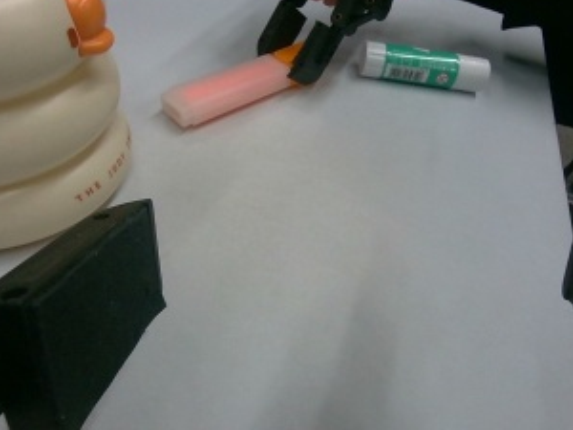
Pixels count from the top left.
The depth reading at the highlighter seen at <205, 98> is 23.5 cm.
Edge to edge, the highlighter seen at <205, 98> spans 2.4 cm.
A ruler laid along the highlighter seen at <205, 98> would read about 8.4 cm.
